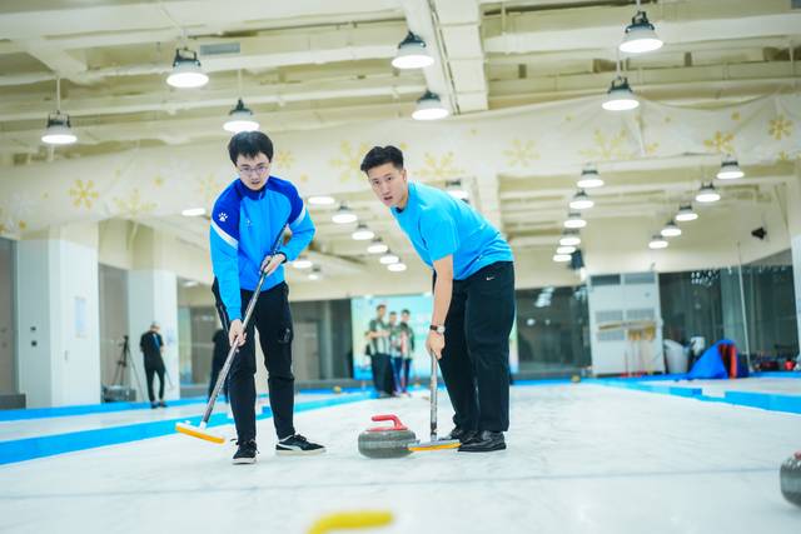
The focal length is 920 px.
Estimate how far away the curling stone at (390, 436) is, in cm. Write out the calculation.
Edges: (357, 438), (416, 438)
Physical size ≈ 21.7 cm
Apparent size = 416 - 357 = 59 px
Depth = focal length · physical size / apparent size = 920 · 21.7 / 59 = 338.4 cm
